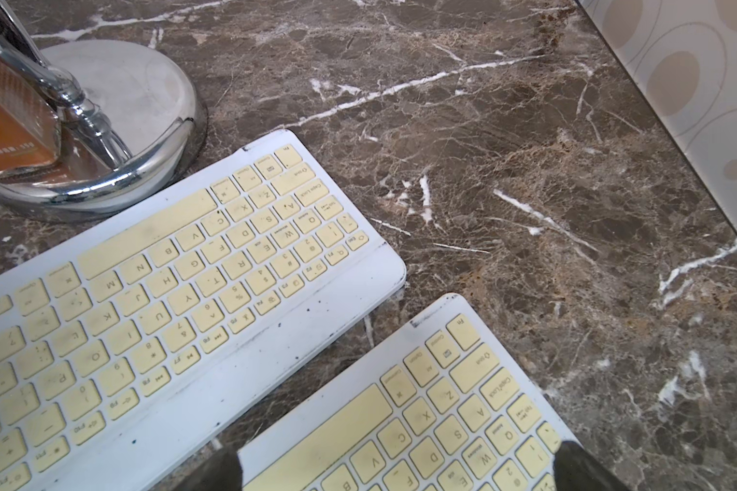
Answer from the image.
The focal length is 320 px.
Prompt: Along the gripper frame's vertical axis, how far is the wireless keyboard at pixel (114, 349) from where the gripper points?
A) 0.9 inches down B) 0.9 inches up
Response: A

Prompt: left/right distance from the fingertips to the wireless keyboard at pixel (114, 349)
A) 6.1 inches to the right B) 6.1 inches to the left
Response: B

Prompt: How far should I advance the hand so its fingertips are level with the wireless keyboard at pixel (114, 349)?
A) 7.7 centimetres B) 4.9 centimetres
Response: A

